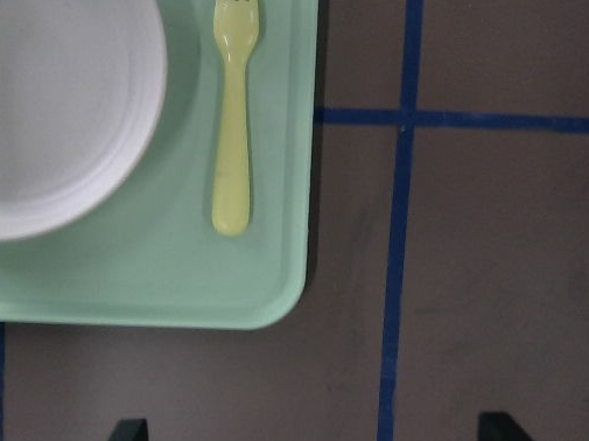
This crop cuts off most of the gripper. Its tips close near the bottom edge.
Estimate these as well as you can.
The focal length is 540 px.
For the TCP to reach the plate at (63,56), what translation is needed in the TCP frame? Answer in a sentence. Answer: From the current fingertip position, the plate at (63,56) is reached by moving 13.4 cm to the left, 14.5 cm up and 17.1 cm forward.
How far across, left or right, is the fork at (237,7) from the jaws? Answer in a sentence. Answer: Lining my fingers up with the fork at (237,7) takes a sideways move of 3.2 cm to the left.
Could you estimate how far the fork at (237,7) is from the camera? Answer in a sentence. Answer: The estimated depth of the fork at (237,7) from the camera is 31.4 cm.
